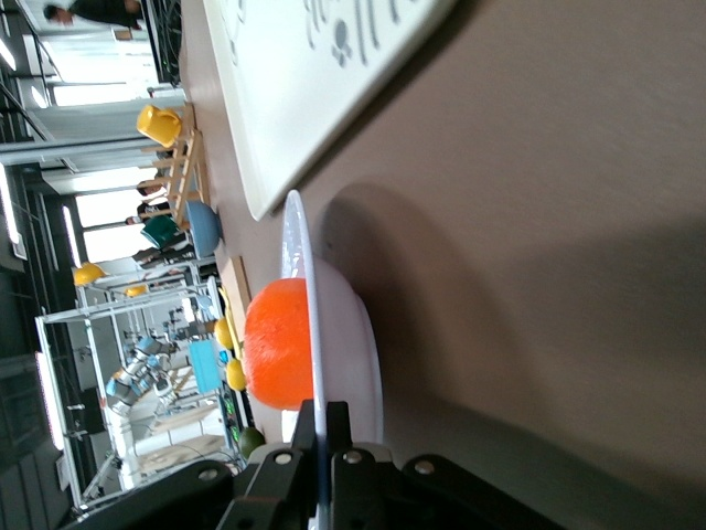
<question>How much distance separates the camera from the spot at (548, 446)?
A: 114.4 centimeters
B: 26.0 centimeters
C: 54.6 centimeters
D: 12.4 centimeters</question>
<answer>D</answer>
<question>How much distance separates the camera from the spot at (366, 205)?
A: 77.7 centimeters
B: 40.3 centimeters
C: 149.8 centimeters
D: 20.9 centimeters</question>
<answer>D</answer>
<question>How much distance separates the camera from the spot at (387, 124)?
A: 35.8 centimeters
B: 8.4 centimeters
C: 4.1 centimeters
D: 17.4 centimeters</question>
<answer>D</answer>
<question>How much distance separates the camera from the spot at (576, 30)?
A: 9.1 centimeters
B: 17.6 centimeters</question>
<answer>A</answer>
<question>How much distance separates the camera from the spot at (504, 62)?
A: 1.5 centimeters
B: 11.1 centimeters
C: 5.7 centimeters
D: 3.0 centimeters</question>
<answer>B</answer>
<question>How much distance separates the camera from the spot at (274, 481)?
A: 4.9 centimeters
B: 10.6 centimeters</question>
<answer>B</answer>
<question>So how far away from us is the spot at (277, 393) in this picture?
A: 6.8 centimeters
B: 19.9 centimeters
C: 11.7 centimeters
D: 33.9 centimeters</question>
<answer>B</answer>
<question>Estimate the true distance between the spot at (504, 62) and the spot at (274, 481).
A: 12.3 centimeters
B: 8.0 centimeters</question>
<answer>A</answer>
